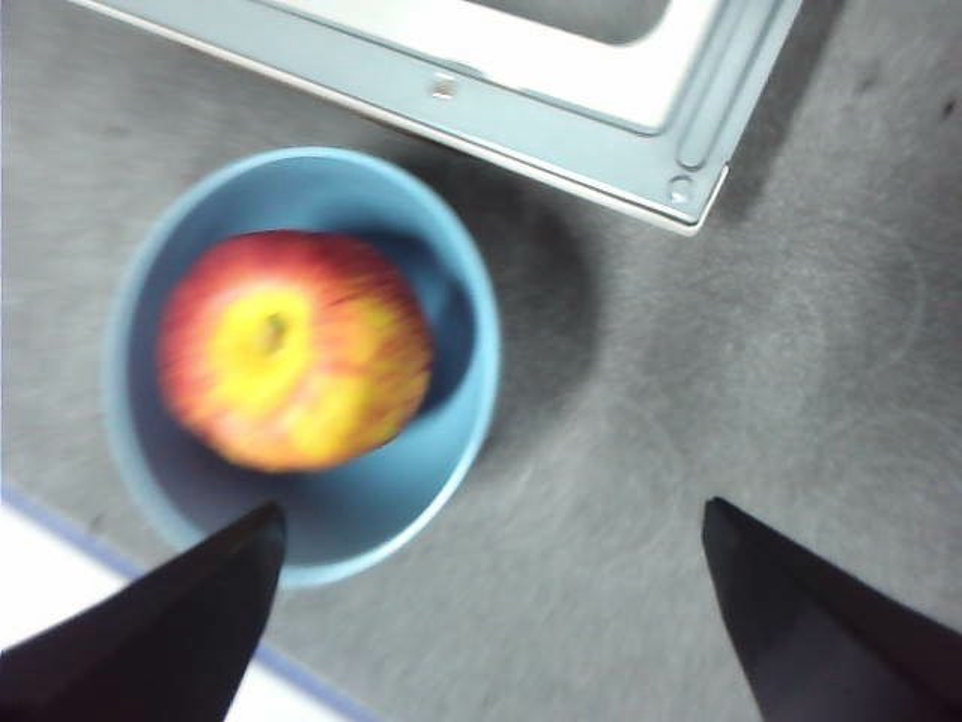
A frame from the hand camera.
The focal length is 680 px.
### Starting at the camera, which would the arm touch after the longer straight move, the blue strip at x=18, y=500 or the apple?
the blue strip

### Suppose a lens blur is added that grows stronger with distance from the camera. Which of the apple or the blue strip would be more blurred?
the blue strip

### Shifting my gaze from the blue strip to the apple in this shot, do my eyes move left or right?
right

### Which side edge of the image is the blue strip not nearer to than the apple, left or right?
right

